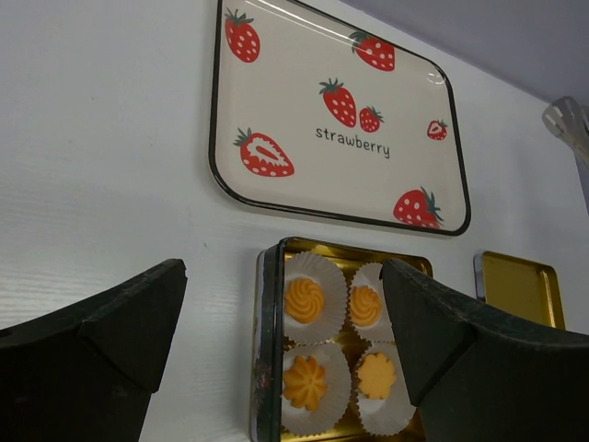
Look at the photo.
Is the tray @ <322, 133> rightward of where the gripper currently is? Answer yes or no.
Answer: yes
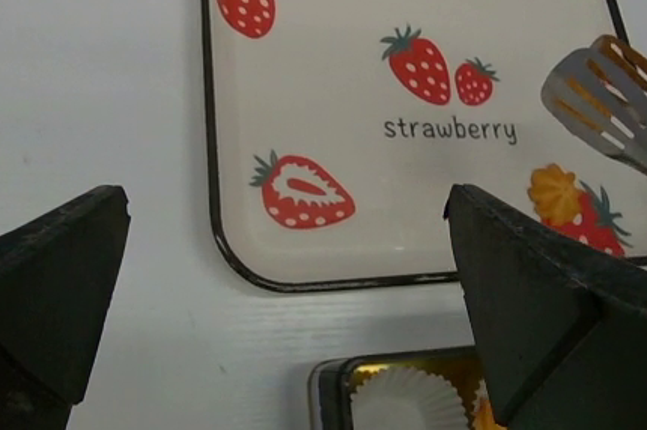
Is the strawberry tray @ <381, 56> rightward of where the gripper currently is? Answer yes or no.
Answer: yes
